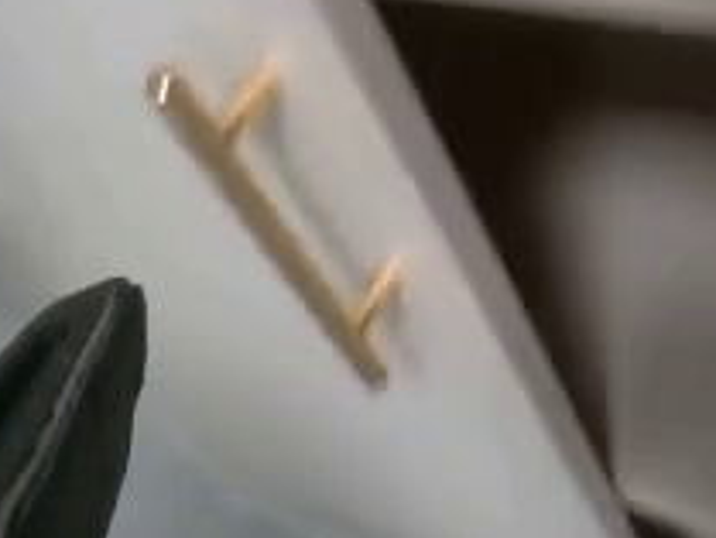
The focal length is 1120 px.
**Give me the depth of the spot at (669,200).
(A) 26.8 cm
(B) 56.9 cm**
B

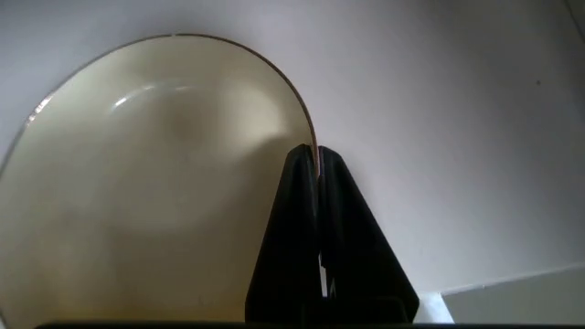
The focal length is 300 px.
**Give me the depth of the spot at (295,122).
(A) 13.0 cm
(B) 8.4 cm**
A

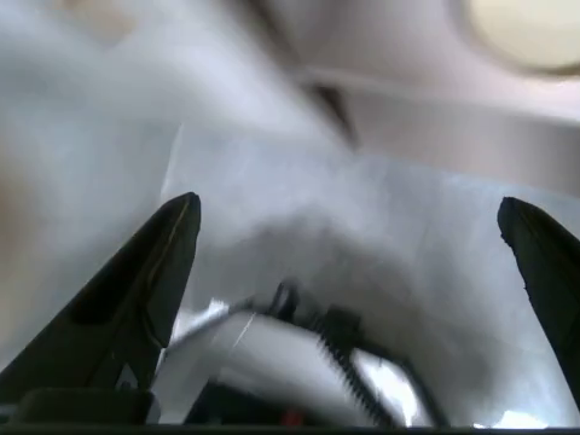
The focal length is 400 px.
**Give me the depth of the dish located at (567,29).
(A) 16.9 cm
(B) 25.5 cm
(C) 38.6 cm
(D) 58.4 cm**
B

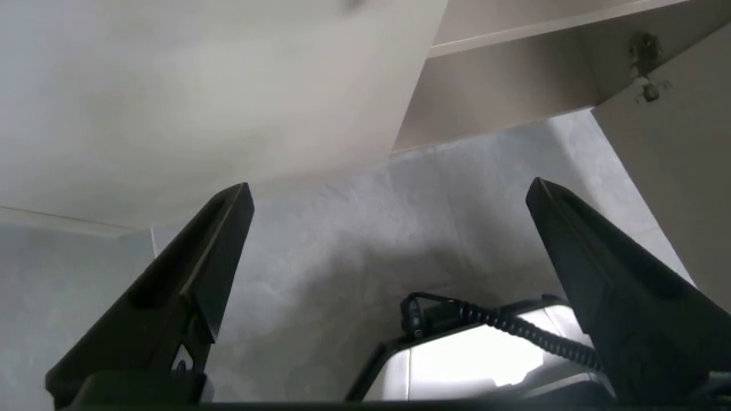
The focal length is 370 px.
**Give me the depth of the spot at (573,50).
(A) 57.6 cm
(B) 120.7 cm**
A

